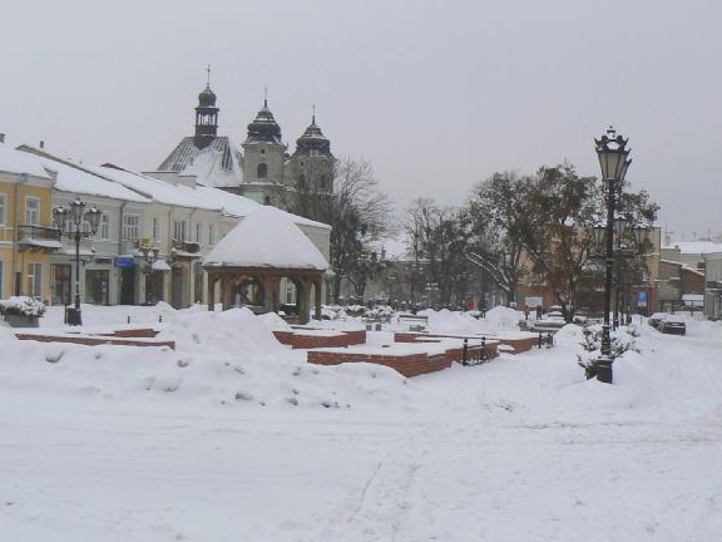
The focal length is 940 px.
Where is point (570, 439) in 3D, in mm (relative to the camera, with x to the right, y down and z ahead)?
(2664, 2139, 11871)

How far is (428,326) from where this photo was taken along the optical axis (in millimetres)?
34014

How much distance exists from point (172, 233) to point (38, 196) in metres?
11.7

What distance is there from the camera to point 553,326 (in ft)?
142

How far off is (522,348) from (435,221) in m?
51.6

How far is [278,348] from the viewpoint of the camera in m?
20.1

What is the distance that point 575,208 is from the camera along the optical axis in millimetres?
46164

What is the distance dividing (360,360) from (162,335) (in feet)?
13.6

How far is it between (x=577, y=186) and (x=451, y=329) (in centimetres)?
1730

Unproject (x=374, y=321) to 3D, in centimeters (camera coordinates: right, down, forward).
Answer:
(57, 218, 4049)

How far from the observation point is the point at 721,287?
247ft

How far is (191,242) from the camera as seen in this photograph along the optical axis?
5336 cm

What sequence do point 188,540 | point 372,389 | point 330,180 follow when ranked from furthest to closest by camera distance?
point 330,180
point 372,389
point 188,540

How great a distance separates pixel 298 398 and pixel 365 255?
57.9 metres

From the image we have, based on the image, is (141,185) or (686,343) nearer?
(686,343)

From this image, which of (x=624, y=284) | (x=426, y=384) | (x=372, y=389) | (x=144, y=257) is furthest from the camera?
(x=144, y=257)

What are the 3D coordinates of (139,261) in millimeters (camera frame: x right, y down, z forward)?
(-11296, -475, 48468)

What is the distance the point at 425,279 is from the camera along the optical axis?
256ft

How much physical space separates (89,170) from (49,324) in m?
21.3

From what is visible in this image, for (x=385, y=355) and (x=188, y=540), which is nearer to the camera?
(x=188, y=540)

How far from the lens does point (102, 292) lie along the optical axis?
47.1 m

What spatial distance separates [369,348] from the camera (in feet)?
70.9
